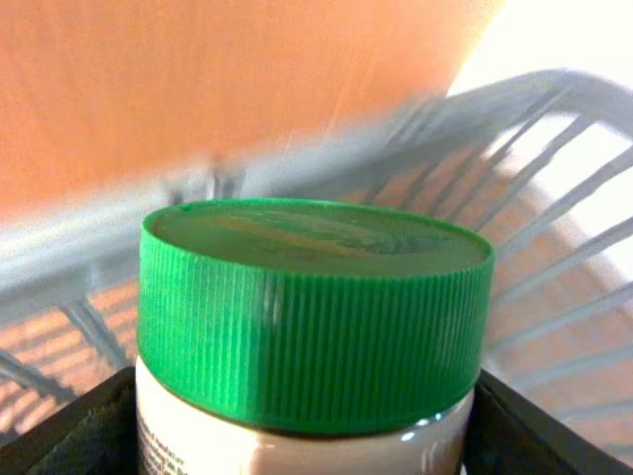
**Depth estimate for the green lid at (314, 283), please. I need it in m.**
Measured from the camera, the green lid at (314, 283) is 0.060 m away.

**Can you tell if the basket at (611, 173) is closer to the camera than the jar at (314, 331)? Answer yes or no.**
No.

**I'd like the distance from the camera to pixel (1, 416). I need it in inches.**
In this image, the depth of pixel (1, 416) is roughly 7.7 in.

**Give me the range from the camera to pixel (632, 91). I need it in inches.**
The estimated depth of pixel (632, 91) from the camera is 9.4 in.

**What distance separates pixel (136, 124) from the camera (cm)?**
The range from the camera to pixel (136, 124) is 30.4 cm.

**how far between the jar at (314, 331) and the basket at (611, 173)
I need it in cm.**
The Euclidean distance from the jar at (314, 331) to the basket at (611, 173) measures 28.3 cm.

